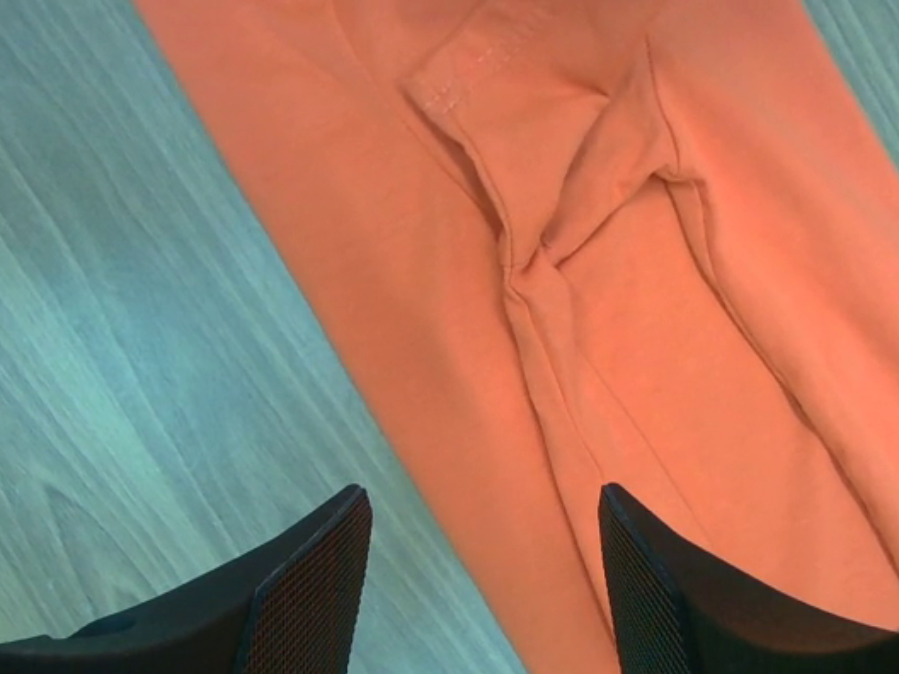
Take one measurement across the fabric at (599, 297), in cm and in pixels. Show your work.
Real size ≈ 23.6 cm
Opposite edges: (381, 422), (876, 139)
Size in pixels = √((876 - 381)² + (422 - 139)²) = 570 px
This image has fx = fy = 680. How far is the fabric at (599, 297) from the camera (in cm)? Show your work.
Depth = focal length × real size / size in pixels = 680 × 23.6 / 570 = 28.2 cm
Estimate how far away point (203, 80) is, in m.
0.241
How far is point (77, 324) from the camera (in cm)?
24.0
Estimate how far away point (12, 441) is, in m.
0.238
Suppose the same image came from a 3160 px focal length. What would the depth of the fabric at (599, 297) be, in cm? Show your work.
Depth = focal length × real size / size in pixels = 3160 × 23.6 / 570 = 130.8 cm
